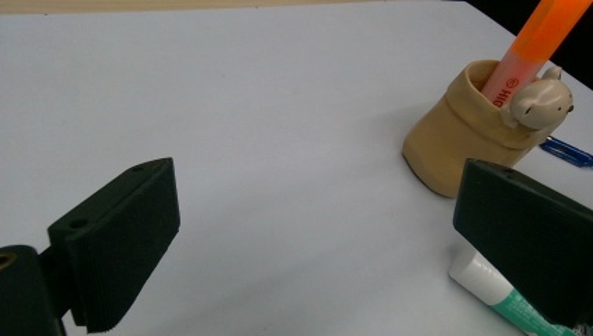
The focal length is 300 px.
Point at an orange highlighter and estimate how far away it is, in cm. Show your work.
Position in the image: (539, 42)
Edges: (519, 34), (549, 57)
Size in pixels = √((549 − 519)² + (57 − 34)²) = 38 px
True size ≈ 2.4 cm
Depth = focal length × true size / size in pixels = 300 × 2.4 / 38 = 18.9 cm
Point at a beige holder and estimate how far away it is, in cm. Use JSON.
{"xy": [463, 140], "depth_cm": 19.9}
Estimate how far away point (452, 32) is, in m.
0.422
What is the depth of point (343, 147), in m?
0.241
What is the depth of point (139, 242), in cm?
7.4
